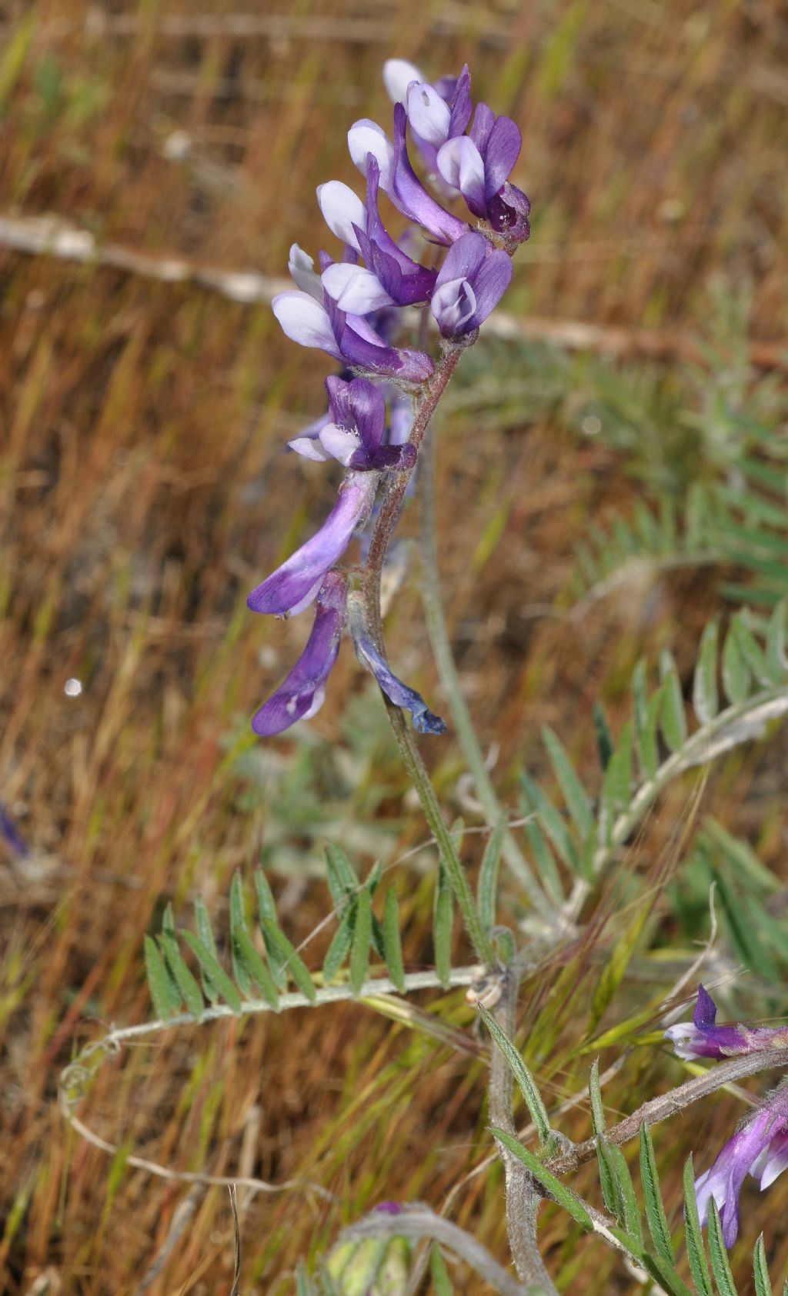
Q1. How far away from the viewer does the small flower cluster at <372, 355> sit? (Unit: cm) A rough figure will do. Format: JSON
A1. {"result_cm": 16}

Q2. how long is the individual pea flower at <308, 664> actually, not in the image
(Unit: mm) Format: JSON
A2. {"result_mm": 15}

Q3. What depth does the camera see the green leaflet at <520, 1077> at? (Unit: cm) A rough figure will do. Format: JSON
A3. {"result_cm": 16}

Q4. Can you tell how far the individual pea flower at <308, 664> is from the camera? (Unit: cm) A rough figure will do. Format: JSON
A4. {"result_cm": 16}

